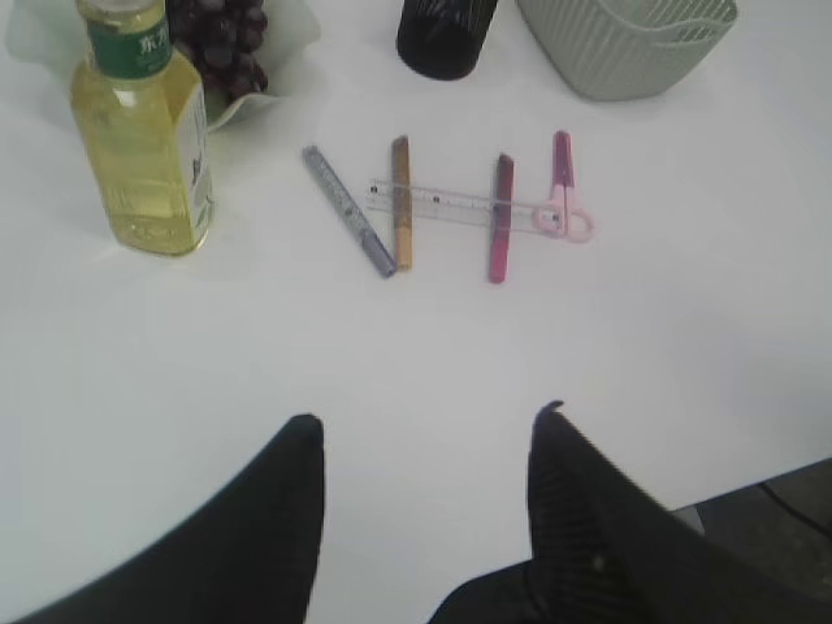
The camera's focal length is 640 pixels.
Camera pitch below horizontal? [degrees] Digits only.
59
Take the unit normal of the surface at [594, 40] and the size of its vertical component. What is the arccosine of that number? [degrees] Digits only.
83
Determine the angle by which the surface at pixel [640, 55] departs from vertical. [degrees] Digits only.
5
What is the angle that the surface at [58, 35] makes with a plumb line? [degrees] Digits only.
49
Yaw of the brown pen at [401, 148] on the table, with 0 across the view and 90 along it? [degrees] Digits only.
89
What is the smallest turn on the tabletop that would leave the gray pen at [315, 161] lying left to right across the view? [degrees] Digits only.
57
